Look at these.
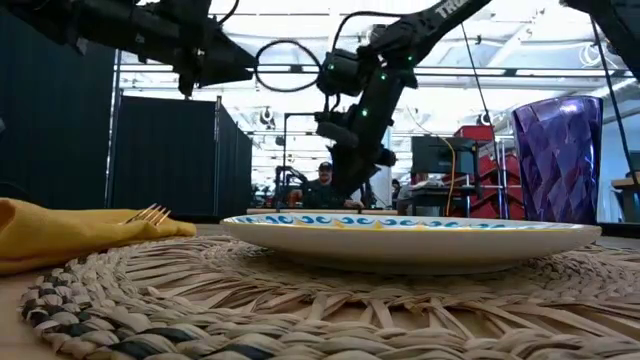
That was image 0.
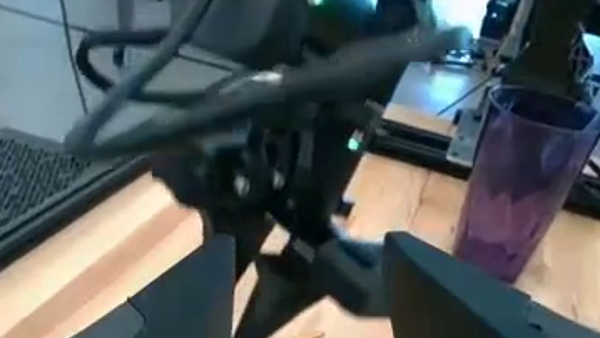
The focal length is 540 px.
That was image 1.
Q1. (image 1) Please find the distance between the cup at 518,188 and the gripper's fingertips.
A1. 370 millimeters

